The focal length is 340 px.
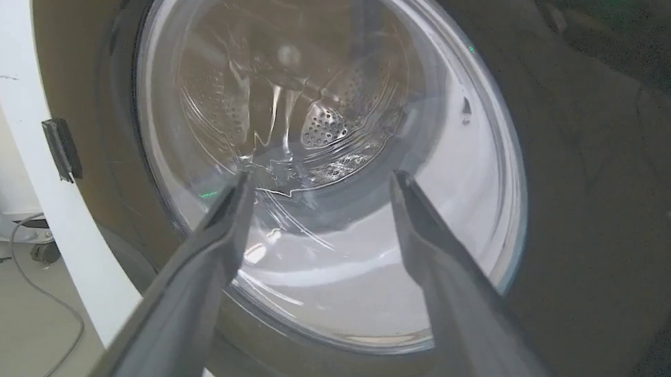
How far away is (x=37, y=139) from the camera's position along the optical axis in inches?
12.82

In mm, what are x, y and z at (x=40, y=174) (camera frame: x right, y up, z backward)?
(-313, 14, -344)

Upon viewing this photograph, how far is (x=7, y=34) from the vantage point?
0.28 m

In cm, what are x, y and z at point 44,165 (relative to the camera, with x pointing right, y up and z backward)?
(-30.6, 2.3, -33.9)

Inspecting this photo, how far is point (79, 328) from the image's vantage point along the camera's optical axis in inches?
27.24

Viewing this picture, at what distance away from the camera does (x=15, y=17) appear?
27.1cm

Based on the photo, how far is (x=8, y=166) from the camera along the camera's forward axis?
2.780ft

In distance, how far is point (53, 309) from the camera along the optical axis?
73.4 centimetres

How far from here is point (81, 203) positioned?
1.211 feet

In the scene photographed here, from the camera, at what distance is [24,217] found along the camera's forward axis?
92.1 cm

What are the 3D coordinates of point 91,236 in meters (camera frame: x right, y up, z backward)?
(-0.289, -0.057, -0.395)

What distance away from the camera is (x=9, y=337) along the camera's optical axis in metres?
0.67

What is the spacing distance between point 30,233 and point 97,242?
27.43 inches
